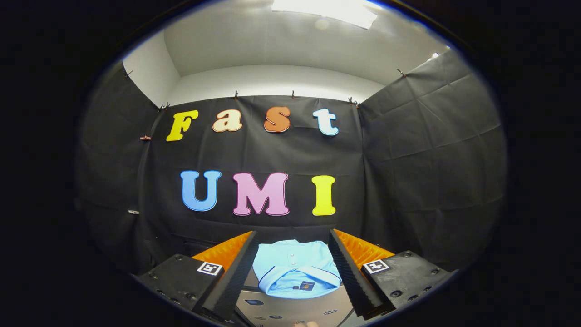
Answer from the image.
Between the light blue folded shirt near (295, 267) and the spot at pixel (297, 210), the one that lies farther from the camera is the spot at pixel (297, 210).
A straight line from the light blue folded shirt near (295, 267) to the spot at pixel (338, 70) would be 316.9 cm long.
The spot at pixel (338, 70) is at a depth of 212.7 cm.
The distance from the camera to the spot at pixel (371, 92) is 208.5 cm.
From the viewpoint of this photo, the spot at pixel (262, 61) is 190.1 cm away.
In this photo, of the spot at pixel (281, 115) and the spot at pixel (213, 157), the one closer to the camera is the spot at pixel (213, 157).
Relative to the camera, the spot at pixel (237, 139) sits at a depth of 97.4 cm.
